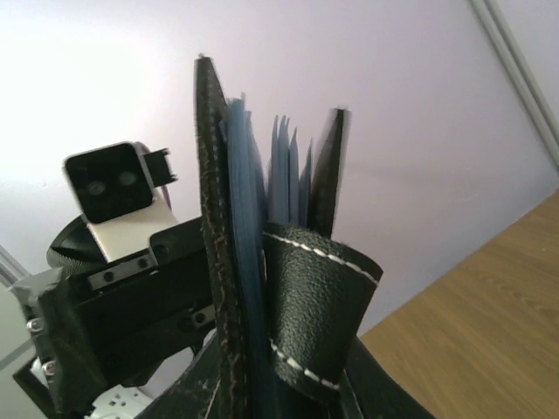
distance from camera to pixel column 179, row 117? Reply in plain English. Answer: The camera is separated from pixel column 179, row 117 by 630 millimetres.
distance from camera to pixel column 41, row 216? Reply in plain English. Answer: The camera is separated from pixel column 41, row 216 by 641 millimetres.
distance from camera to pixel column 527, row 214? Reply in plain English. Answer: The camera is separated from pixel column 527, row 214 by 670 millimetres.
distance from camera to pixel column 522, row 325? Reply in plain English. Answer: The camera is separated from pixel column 522, row 325 by 486 millimetres.
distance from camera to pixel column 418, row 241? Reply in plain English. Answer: The camera is separated from pixel column 418, row 241 by 720 millimetres.
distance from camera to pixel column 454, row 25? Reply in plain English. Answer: The camera is separated from pixel column 454, row 25 by 647 millimetres.
